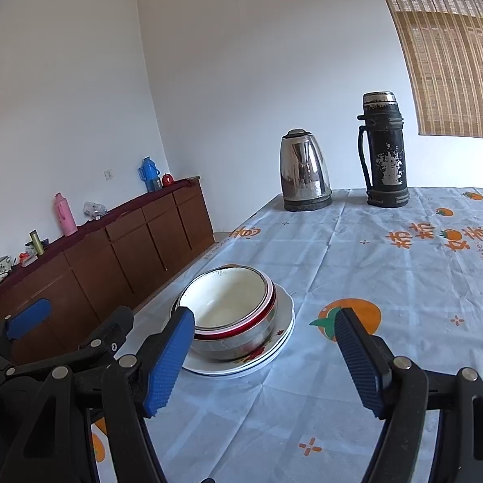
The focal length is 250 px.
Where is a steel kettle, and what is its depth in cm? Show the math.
Position in the image: (304, 178)
Edges: (280, 172), (325, 166)
Size in the image = √((325 − 280)² + (172 − 166)²) = 45 px
True size ≈ 14.4 cm
Depth = focal length × true size / size in the image = 250 × 14.4 / 45 = 80.0 cm
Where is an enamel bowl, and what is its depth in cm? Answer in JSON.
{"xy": [232, 302], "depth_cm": 32.4}
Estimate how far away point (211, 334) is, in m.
0.23
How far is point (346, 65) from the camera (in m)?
1.49
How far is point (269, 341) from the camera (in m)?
0.27
